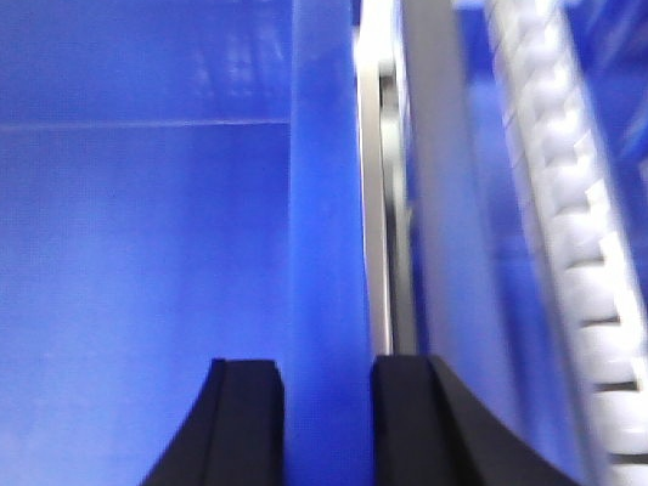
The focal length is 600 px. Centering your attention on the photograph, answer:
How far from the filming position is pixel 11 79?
299mm

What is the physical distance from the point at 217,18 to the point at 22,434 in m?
0.200

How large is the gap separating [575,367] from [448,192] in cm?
11.9

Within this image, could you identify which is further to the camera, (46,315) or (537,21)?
(537,21)

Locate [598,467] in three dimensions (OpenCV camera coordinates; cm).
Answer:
(13.1, 10.7, 29.2)

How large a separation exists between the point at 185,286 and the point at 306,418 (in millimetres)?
199

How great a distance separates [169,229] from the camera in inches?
11.98

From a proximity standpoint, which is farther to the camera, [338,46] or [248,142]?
[248,142]

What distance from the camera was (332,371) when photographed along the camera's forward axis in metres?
0.113

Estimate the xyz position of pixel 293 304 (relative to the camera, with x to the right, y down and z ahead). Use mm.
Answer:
(-7, 14, 136)

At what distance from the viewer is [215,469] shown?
83 millimetres

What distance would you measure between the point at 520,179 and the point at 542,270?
0.071 m

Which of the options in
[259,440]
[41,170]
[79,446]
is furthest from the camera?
[41,170]

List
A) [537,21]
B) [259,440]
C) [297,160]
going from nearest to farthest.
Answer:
[259,440] → [297,160] → [537,21]

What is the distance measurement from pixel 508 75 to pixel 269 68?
0.695 ft

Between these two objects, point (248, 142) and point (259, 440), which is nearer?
point (259, 440)

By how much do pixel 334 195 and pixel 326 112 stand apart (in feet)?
0.115

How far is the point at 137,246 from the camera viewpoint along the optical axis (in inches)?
11.84

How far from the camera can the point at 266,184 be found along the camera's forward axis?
31.6cm

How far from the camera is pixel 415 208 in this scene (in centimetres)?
32.2

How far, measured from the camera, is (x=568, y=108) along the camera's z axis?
0.401 m

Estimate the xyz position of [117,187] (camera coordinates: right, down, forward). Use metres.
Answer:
(-0.108, -0.029, 0.314)

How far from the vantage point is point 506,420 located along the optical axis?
0.766 ft
